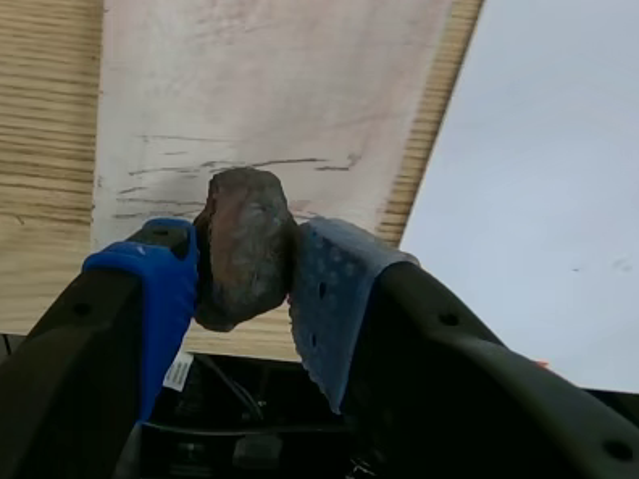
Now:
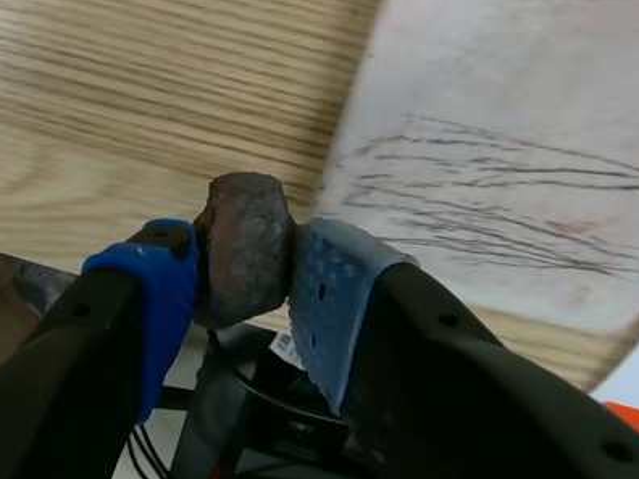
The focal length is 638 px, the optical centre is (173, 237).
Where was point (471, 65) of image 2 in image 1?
[180, 89]
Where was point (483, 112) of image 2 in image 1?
[199, 124]
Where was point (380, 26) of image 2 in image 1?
[102, 68]
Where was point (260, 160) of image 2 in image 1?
[46, 192]
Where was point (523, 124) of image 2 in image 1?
[232, 130]
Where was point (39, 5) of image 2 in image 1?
out of view
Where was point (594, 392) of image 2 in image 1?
hidden
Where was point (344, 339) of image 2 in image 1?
on the gripper
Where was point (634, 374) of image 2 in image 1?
hidden
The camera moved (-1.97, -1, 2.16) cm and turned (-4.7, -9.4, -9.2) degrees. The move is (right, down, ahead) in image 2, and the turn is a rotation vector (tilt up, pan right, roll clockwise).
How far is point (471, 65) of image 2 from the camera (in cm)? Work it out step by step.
Match in image 1: (180, 89)
Lens distortion: small
Without the rotation = (180, 89) rotated by (4.7, 9.4, 9.2) degrees = (316, 41)
Shift in x = 316 − 471 = -155 px
Pixels from centre = 316 − 173 = 143 px
Depth = (focal length × move right − pixels from centre × move ahead) ÷ shift = (638 × (-1.97) − 143 × 2.16) ÷ (-155) = (-1256.86 − 308.88) ÷ (-155) = -1565.74 ÷ (-155) = 10.1 cm
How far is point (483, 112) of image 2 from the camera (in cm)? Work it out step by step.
Match in image 1: (199, 124)
Lens distortion: small
Without the rotation = (199, 124) rotated by (4.7, 9.4, 9.2) degrees = (330, 80)
Shift in x = 330 − 483 = -153 px
Pixels from centre = 330 − 173 = 157 px
Depth = (focal length × move right − pixels from centre × move ahead) ÷ shift = (638 × (-1.97) − 157 × 2.16) ÷ (-153) = (-1256.86 − 339.12) ÷ (-153) = -1595.98 ÷ (-153) = 10.4 cm
